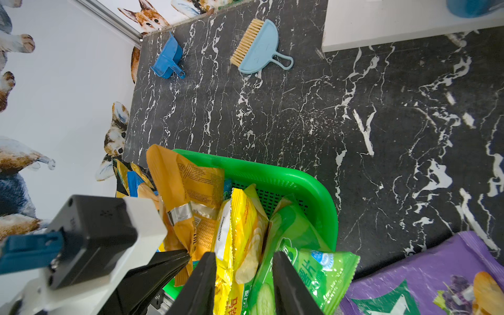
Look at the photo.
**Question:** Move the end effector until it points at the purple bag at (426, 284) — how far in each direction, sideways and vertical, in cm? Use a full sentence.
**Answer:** The horizontal and vertical correction to target the purple bag at (426, 284) is 23.9 centimeters to the right and 15.4 centimeters down.

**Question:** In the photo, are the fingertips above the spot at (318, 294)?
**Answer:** Yes.

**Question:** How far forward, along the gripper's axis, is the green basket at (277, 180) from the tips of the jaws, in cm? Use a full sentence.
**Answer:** The axial distance from the jaws to the green basket at (277, 180) is 18.4 centimeters.

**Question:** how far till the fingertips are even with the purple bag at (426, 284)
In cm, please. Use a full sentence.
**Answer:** Depth-wise, along the approach, the purple bag at (426, 284) lies in front of the fingers by 7.9 centimeters.

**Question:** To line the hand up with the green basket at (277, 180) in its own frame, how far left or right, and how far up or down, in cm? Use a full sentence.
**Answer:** The alignment correction needed for the green basket at (277, 180) in the tool frame is 5.2 centimeters to the right and 7.2 centimeters down.

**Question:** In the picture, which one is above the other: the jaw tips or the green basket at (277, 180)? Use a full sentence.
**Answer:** The green basket at (277, 180) appears above the jaw tips in the picture.

